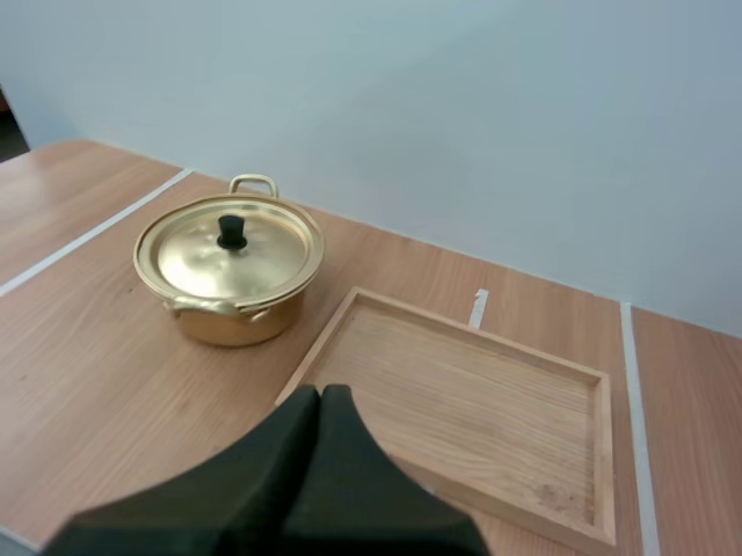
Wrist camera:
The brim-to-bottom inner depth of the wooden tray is 1.6 centimetres.
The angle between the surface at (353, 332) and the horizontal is 1 deg.
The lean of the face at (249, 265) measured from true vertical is 83 deg.
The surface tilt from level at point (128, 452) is 0 deg.
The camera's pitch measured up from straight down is 50 deg.
